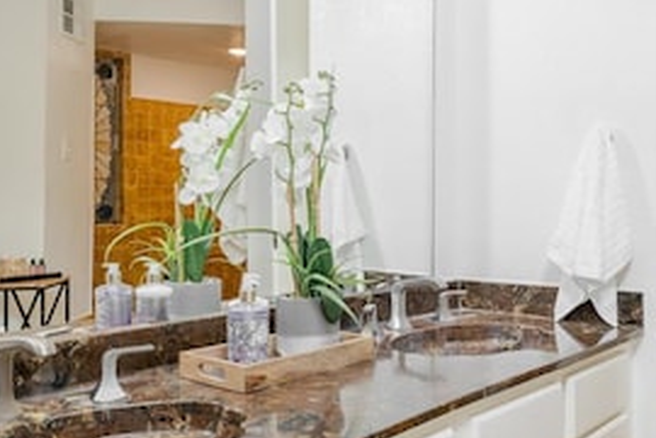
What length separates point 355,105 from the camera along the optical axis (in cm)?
192

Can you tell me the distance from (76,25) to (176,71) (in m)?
0.22

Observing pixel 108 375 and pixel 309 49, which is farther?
pixel 309 49

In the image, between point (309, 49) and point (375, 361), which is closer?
point (375, 361)

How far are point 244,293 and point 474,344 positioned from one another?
749 mm

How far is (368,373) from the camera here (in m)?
1.43

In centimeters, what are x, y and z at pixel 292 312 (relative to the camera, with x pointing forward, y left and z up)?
(162, 7, -21)

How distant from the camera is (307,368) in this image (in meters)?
1.42

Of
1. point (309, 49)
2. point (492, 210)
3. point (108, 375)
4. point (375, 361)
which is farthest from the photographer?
point (492, 210)

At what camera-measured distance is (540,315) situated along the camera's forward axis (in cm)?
202

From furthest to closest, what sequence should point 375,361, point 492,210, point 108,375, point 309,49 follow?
point 492,210 > point 309,49 > point 375,361 > point 108,375

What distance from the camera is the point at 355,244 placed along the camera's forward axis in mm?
1958

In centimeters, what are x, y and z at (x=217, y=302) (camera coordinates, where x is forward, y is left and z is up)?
(160, 23, -18)

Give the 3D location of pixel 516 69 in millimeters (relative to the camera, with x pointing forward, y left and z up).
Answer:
(2073, -571, 448)

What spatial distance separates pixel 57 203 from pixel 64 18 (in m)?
0.36

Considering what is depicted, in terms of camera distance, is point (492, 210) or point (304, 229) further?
point (492, 210)

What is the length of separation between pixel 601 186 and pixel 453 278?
59 cm

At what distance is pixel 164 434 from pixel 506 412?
0.61 meters

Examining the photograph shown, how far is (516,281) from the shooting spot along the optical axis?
2.10 metres

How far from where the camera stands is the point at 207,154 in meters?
1.63

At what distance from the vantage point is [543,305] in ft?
6.60

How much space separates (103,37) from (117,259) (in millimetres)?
454

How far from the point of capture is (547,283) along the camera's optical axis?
2.03 metres
